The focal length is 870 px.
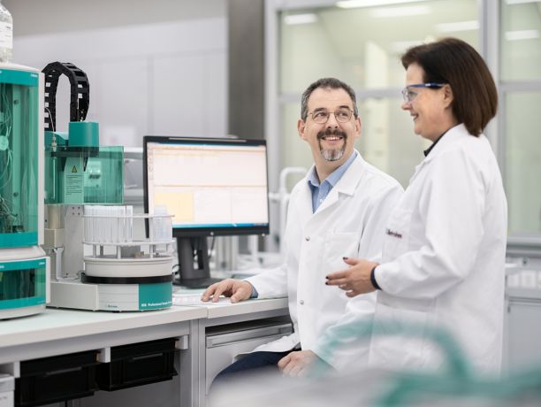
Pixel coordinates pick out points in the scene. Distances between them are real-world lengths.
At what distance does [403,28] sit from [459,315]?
119 inches

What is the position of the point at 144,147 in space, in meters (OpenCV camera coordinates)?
(-0.39, -0.17, 2.68)

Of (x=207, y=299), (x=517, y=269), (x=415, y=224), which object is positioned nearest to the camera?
(x=415, y=224)

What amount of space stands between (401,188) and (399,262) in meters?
0.59

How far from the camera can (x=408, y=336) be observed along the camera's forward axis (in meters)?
1.95

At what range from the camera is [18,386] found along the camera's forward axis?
1.94m

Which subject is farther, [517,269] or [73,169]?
[517,269]

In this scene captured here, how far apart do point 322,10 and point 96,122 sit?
2844 millimetres

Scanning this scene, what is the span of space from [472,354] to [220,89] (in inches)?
183

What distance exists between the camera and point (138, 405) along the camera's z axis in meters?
2.58

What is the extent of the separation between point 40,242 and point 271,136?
303cm

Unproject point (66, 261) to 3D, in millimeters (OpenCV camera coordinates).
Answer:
(-544, 155, 2304)

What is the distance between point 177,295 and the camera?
2548mm

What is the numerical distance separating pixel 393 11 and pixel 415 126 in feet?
9.17

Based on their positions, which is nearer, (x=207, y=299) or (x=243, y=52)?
(x=207, y=299)

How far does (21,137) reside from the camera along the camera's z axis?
210 centimetres

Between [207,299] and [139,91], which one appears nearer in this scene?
[207,299]

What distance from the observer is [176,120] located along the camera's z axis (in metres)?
6.56

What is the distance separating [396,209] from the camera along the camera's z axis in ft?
6.75

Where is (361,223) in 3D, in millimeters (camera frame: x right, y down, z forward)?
(252, 55, 2423)

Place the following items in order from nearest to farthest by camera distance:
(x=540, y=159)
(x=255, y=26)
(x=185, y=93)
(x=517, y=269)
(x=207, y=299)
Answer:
(x=207, y=299)
(x=517, y=269)
(x=540, y=159)
(x=255, y=26)
(x=185, y=93)

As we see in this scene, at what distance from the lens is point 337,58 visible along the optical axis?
16.3 ft

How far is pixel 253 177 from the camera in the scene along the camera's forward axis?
2.94 meters
